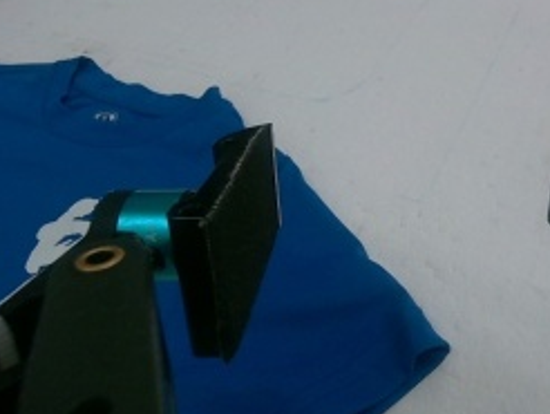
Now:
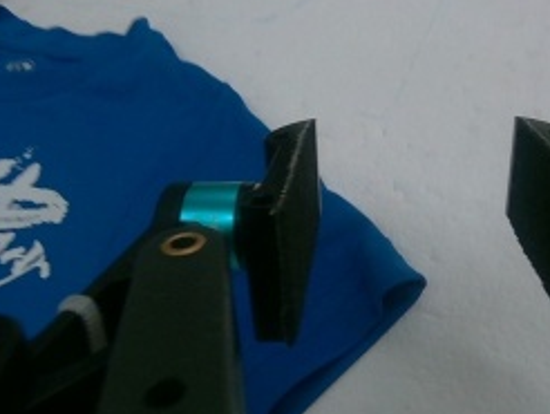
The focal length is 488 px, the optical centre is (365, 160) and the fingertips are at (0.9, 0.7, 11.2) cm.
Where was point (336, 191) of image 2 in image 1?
[376, 261]
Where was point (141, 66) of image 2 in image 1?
[213, 130]
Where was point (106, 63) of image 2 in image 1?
[180, 122]
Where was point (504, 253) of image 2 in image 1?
[515, 332]
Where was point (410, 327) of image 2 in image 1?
[433, 386]
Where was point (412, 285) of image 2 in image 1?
[438, 350]
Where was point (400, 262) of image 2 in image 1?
[430, 330]
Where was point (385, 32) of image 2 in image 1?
[424, 125]
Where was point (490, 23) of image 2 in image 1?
[514, 128]
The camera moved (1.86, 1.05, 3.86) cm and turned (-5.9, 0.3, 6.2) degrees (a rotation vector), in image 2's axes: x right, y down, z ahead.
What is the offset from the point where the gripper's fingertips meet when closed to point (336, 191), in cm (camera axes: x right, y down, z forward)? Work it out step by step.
In image 1: (376, 261)
Lens distortion: small
Corrected for the turn = (376, 261) rotated by (5.9, -0.3, -6.2) degrees = (381, 208)
Parallax in x = 381 - 336 = 45 px
Pixels from centre = 381 - 365 = 16 px
Depth = (focal length * move right - pixels from centre * move ahead) / parallax = (488 * 1.86 - 16 * 3.86) / 45 = (907.68 - 61.76) / 45 = 845.92 / 45 = 18.8 cm
Right of the camera = (x - centre x) * depth / focal length = (336 - 365) * 18.8 / 488 = -1.1 cm
Down from the camera = (y - centre y) * depth / focal length = (191 - 160) * 18.8 / 488 = 1.2 cm
From the fingertips = (right, down, depth) - fingertips = (-1.1, 1.2, 18.8) - (0.9, 0.7, 11.2) = (-2.0, 0.5, 7.6) cm
Is that point where the fingertips would close? no
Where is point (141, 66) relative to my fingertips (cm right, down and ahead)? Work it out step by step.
In image 1: (213, 130)
Lens distortion: small
Corrected for the turn = (213, 130) rotated by (5.9, -0.3, -6.2) degrees = (204, 96)
Parallax in x = 204 - 141 = 63 px
Pixels from centre = 204 - 365 = -161 px
Depth = (focal length * move right - pixels from centre * move ahead) / parallax = (488 * 1.86 - (-161) * 3.86) / 63 = (907.68 - (-621.46)) / 63 = 1529.14 / 63 = 24.3 cm
Right of the camera = (x - centre x) * depth / focal length = (141 - 365) * 24.3 / 488 = -11.2 cm
Down from the camera = (y - centre y) * depth / focal length = (66 - 160) * 24.3 / 488 = -4.7 cm
From the fingertips = (right, down, depth) - fingertips = (-11.2, -4.7, 24.3) - (0.9, 0.7, 11.2) = (-12.1, -5.4, 13.1) cm
Is that point where the fingertips would close? no
